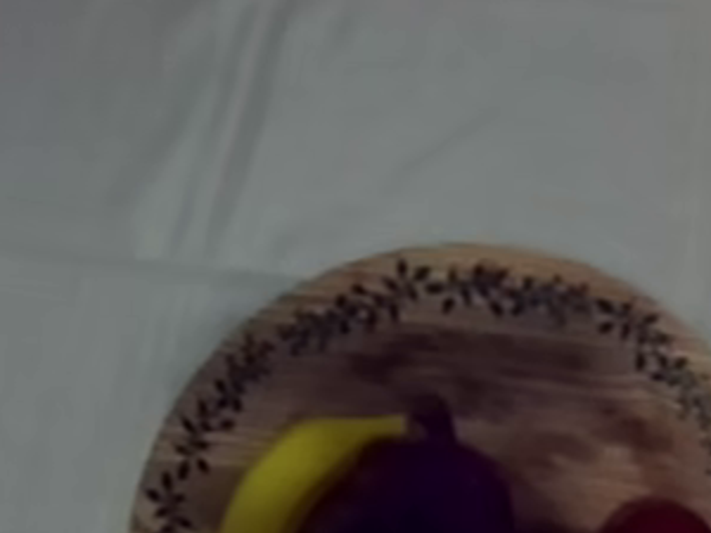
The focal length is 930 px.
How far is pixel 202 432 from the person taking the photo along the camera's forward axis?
426mm

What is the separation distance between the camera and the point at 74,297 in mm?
467

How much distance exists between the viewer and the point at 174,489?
1.377ft

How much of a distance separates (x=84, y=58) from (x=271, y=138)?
0.134m

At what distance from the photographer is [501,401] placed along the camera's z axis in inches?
16.09

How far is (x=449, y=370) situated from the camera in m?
0.416

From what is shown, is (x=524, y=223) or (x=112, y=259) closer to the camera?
(x=524, y=223)

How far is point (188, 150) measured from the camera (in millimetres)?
479

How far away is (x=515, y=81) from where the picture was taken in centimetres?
45.7

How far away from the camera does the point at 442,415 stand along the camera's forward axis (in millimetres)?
410

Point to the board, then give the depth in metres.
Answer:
(553,342), 0.407 metres

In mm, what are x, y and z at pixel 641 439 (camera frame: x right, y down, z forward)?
(125, 76, 388)

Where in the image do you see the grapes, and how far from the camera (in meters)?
(430, 472), 0.362 meters

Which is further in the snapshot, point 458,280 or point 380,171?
point 380,171

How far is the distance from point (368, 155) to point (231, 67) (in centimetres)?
9.6

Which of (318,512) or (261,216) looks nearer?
(318,512)

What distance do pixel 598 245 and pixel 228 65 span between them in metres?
0.219

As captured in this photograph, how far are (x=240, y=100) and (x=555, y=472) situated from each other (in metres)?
0.249

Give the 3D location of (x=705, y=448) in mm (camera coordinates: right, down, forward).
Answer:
(153, 79, 378)
